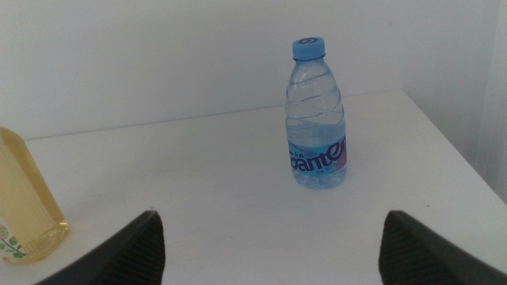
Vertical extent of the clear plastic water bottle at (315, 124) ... 6in.
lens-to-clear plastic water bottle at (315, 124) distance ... 15in.
